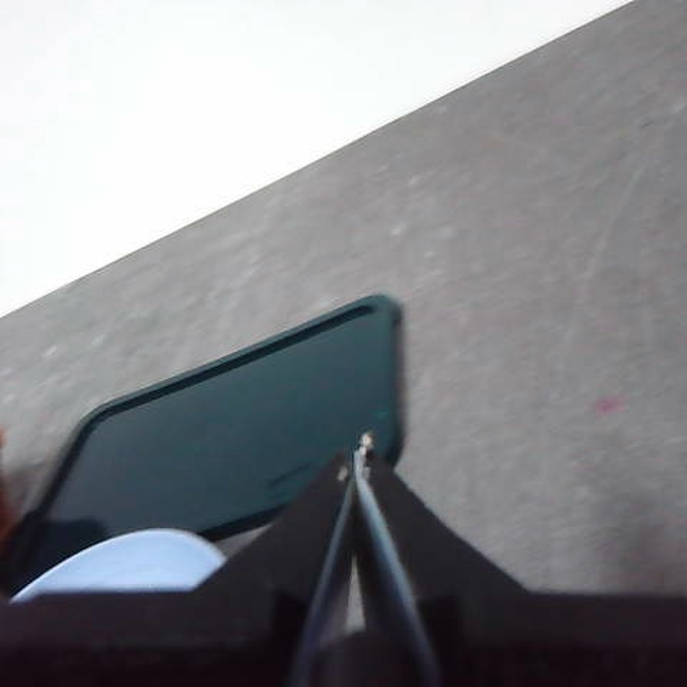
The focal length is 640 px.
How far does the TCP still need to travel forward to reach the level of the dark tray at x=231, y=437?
around 226 millimeters

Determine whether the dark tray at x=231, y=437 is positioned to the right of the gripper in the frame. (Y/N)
N

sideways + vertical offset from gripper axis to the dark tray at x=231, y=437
73 millimeters left / 116 millimeters down

